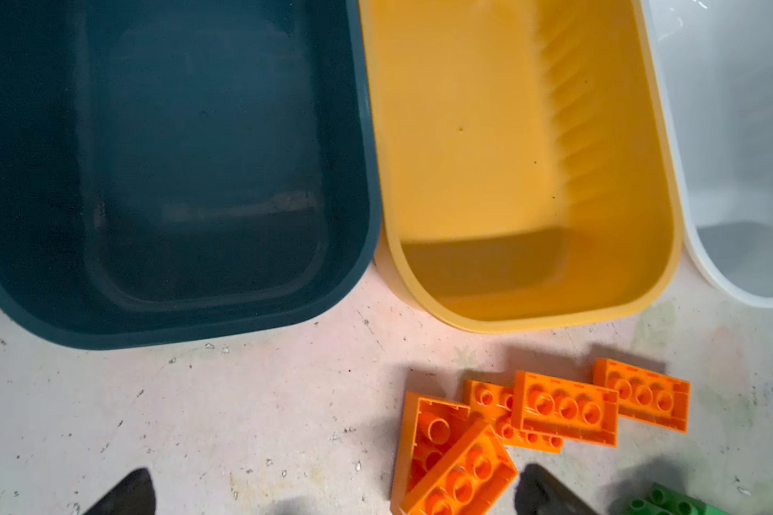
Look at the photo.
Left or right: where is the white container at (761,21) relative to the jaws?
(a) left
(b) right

(b)

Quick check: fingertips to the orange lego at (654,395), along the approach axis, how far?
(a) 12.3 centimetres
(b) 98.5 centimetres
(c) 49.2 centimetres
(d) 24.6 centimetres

(a)

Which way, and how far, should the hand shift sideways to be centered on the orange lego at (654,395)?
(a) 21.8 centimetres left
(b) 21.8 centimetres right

(b)

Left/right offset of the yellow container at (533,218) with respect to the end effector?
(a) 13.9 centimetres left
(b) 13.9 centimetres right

(b)

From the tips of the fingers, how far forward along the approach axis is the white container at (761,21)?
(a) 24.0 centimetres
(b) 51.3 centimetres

(a)

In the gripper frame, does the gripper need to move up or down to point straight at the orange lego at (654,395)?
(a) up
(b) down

(b)

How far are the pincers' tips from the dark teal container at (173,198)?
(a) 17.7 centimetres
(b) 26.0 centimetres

(a)

